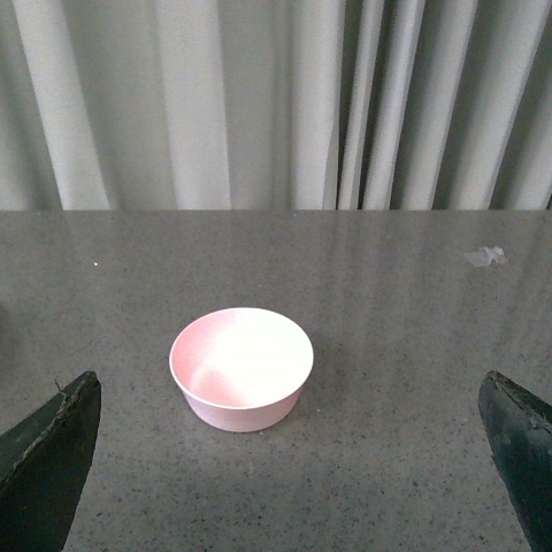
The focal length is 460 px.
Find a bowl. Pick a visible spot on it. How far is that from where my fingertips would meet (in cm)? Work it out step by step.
Where the fingertips would meet: pixel (288, 384), depth ≈ 10.0 cm
Bowl: pixel (242, 368), depth ≈ 43.1 cm
Ahead = object depth - fingertip depth = 43.1 - 10.0 = 33.1 cm
Right of the fingertips ≈ -1.7 cm
Down from the fingertips ≈ 5.9 cm
Distance = sqrt(ahead^2 + right^2 + down^2) = sqrt(33.1^2 + (-1.7)^2 + 5.9^2) = 33.7 cm
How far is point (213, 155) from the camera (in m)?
0.681
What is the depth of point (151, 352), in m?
0.451
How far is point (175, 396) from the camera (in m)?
0.403
